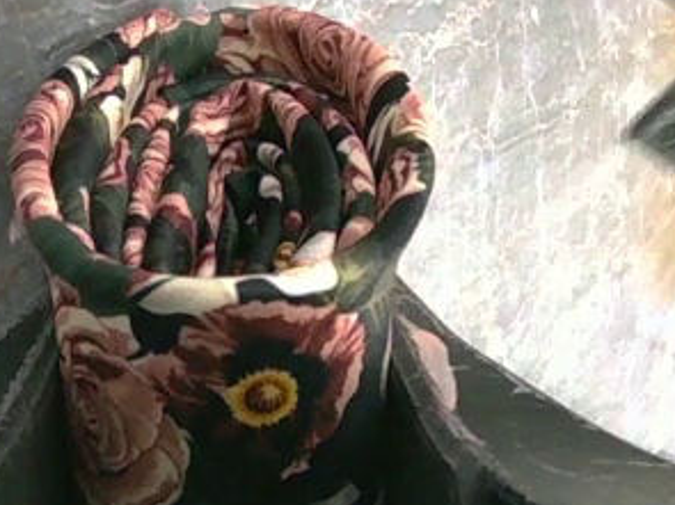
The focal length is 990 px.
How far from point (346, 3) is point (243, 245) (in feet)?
0.296

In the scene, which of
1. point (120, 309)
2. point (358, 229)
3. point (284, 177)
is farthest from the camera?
point (284, 177)

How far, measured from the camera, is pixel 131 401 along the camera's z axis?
3.83 inches

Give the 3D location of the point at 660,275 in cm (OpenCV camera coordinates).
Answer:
(12.2, 0.8, 39.6)

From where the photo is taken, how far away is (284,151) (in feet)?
0.452

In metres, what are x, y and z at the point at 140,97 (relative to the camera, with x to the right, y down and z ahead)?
(-0.028, -0.022, 0.137)

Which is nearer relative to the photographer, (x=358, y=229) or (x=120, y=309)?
(x=120, y=309)

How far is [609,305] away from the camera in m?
0.358

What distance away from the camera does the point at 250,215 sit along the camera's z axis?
0.134 meters

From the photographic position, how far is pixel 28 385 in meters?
0.094

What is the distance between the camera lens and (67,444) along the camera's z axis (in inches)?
4.01

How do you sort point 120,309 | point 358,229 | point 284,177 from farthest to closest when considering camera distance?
point 284,177
point 358,229
point 120,309

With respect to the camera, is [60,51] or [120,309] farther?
[60,51]

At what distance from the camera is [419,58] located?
22.9 cm

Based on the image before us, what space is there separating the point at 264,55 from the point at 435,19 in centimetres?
9.7

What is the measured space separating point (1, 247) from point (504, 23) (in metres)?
0.156

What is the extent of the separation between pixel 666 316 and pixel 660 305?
0.039 ft

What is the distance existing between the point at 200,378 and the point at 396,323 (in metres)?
0.029

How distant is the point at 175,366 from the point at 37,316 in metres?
0.030

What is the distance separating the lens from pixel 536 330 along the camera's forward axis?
1.025 ft

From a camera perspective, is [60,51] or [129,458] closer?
[129,458]

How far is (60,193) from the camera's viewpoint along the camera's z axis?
0.373 ft

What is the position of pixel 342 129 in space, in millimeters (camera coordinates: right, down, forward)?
(0, -17, 133)
